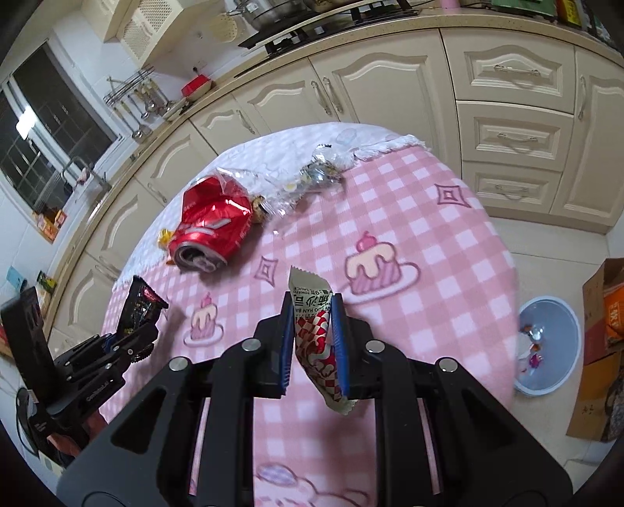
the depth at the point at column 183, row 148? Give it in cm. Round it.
108 cm

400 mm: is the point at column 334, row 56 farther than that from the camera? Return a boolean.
true

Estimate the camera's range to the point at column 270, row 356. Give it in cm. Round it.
8 cm

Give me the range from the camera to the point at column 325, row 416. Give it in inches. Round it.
4 in

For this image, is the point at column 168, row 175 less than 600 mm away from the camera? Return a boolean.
false

